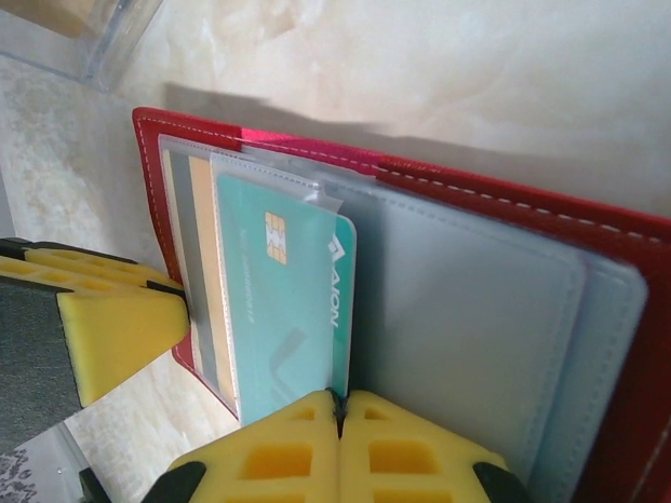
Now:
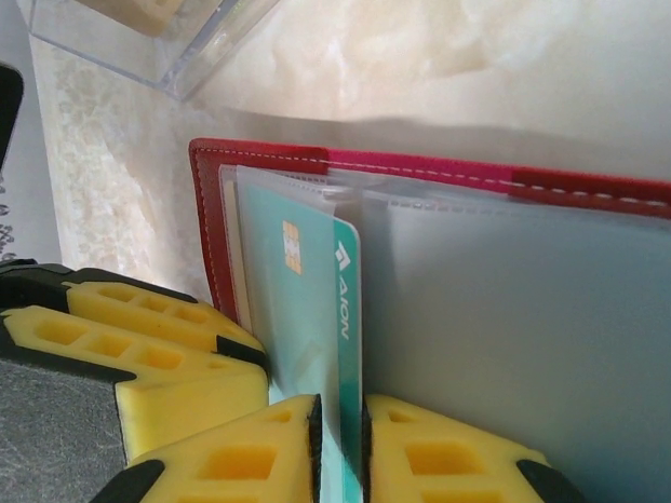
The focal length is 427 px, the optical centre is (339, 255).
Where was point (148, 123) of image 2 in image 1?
[84, 120]
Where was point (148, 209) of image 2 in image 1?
[93, 200]
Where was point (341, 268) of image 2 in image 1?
moved
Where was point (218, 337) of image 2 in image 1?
[148, 281]
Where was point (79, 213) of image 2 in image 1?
[36, 221]
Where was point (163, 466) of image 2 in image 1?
on the gripper
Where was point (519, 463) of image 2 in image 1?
on the gripper
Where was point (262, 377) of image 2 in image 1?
[177, 307]
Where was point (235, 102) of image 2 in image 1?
[146, 86]
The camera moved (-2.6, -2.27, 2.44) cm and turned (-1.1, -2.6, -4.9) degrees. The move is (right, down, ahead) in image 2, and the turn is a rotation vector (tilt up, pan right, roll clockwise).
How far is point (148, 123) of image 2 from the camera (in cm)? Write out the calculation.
In image 1: (84, 120)
Lens distortion: small
With the camera's turn undone = (84, 120) rotated by (1.1, 2.6, 4.9) degrees = (120, 94)
Parallax in y = 94 - 123 = -29 px
Pixels from centre = 94 - 255 = -161 px
Depth = (focal length × move down - pixels from centre × move ahead) / parallax = (427 × (-2.27) - (-161) × 2.44) / (-29) = (-969.29 - (-392.84)) / (-29) = -576.45 / (-29) = 19.9 cm
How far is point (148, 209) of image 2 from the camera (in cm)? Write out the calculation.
In image 1: (93, 200)
Lens distortion: small
With the camera's turn undone = (93, 200) rotated by (1.1, 2.6, 4.9) degrees = (123, 174)
Parallax in y = 174 - 209 = -35 px
Pixels from centre = 174 - 255 = -81 px
Depth = (focal length × move down - pixels from centre × move ahead) / parallax = (427 × (-2.27) - (-81) × 2.44) / (-35) = (-969.29 - (-197.64)) / (-35) = -771.65 / (-35) = 22.0 cm
